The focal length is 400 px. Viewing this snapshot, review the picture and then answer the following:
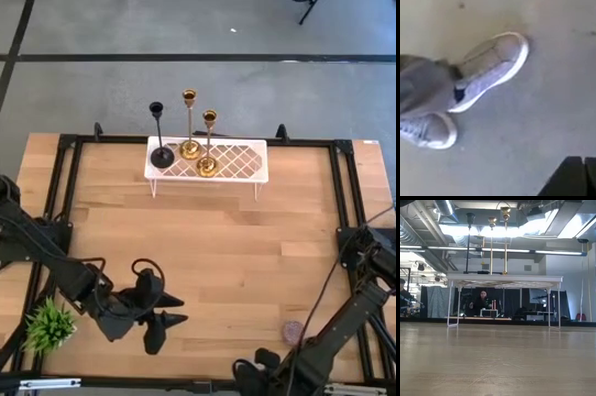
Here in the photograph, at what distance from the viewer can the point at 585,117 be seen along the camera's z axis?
99.5 cm

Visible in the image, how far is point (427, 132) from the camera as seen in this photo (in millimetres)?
1170

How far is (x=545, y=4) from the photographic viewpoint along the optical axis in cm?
104.7

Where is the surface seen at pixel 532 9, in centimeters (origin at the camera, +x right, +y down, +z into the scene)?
(9.3, -23.4, 107.0)

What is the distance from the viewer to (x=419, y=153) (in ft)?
4.220

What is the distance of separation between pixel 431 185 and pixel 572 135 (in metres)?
0.494

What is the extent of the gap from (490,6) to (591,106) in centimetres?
40.3

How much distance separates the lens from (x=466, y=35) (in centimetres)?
118.8

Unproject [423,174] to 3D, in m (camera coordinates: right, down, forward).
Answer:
(-0.227, 0.236, 1.279)

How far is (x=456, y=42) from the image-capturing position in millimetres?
1208

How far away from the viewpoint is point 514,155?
3.631 ft

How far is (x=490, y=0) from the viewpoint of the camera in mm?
1141

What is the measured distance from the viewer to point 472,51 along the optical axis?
1.165 meters

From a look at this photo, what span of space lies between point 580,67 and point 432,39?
1.588ft

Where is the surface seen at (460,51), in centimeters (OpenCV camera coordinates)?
(-10.5, -13.4, 120.0)

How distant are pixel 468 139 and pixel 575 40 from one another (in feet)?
1.395
